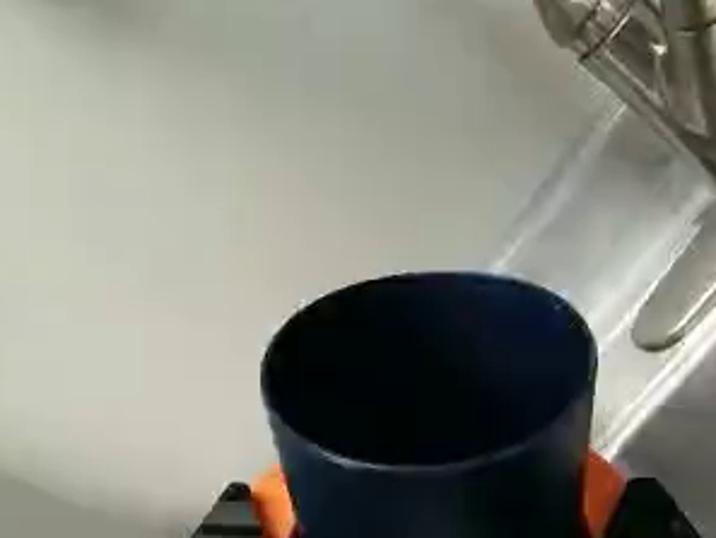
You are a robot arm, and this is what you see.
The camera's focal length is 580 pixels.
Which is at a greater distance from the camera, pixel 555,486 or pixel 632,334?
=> pixel 632,334
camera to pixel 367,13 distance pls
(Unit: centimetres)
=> 42.7
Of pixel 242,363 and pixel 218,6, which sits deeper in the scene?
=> pixel 242,363
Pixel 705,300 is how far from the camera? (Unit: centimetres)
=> 34.5
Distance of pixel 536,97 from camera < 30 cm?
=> No.
